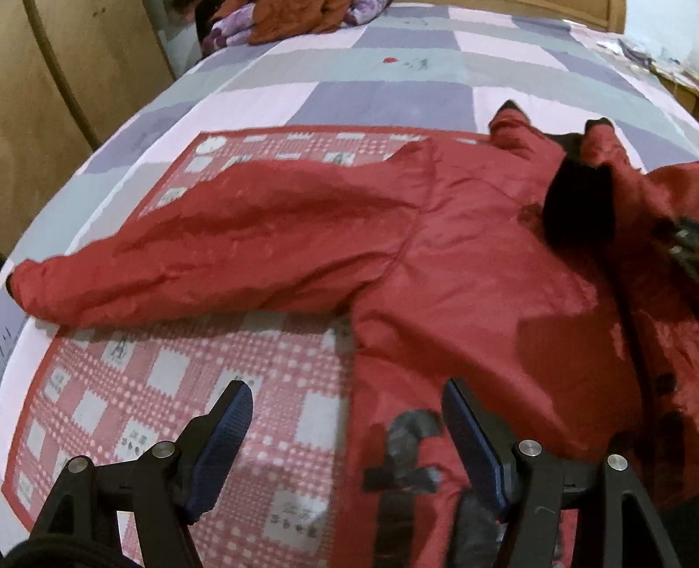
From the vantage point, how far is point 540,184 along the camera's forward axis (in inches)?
7.81

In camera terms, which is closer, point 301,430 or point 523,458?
point 523,458

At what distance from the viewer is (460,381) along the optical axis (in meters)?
0.10

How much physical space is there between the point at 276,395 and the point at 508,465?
0.15 meters

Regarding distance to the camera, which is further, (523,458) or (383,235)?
(383,235)

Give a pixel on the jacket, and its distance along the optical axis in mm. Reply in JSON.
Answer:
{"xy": [459, 280], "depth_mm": 161}

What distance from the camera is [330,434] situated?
0.16m

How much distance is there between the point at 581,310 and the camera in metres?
0.14

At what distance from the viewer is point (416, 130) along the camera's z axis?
11.99 inches

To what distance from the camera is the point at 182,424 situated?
0.17 m

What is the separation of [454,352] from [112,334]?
0.31 m

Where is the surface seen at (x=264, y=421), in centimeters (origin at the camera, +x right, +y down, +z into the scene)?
(-5.6, 8.7, 16.9)

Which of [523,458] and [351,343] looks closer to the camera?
[523,458]

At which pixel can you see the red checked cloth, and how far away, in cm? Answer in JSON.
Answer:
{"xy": [144, 385], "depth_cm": 18.4}

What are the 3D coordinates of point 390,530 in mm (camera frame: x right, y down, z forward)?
(24, 126, 106)

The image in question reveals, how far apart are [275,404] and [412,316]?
108 millimetres

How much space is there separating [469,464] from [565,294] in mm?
153

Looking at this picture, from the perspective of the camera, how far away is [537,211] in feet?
0.61

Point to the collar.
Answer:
(568,149)

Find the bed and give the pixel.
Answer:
(393, 88)

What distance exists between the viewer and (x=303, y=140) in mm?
317
